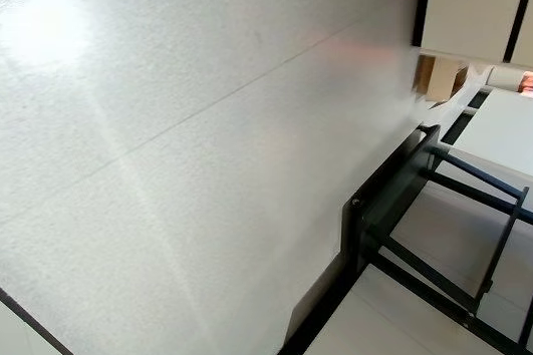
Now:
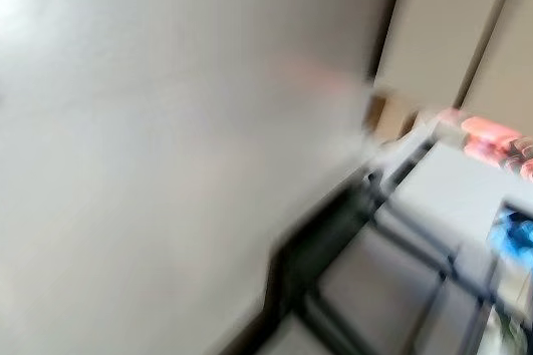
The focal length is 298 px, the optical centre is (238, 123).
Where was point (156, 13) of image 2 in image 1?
[241, 8]
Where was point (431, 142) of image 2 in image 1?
[486, 91]
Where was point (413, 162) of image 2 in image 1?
[470, 113]
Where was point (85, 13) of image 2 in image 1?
[194, 18]
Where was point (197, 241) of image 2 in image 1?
[285, 201]
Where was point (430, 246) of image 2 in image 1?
[498, 190]
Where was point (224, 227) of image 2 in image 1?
[305, 188]
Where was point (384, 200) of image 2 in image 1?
[445, 153]
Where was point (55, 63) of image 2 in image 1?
[178, 63]
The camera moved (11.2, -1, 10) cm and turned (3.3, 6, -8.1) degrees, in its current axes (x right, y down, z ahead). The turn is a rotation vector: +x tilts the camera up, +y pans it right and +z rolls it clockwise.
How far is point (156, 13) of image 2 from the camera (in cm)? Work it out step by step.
Same point in image 1: (241, 8)
Lens distortion: small
Corrected for the turn = (241, 8) rotated by (-3.3, -6, 8.1) degrees = (225, 26)
Disparity in x = 225 - 156 = 69 px
Pixels from centre = 225 - 238 = -13 px
Depth = (focal length * move right - pixels from centre * move ahead) / disparity = (298 * 11.2 - (-13) * 10) / 69 = (3337.6 - (-130)) / 69 = 3467.6 / 69 = 50.3 cm
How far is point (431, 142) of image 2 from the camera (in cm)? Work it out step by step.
Same point in image 1: (486, 91)
Lens distortion: small
Corrected for the turn = (486, 91) rotated by (-3.3, -6, 8.1) degrees = (438, 140)
Disparity in x = 438 - 431 = 7 px, too small to triangulate
Depth ~ 195.3 cm
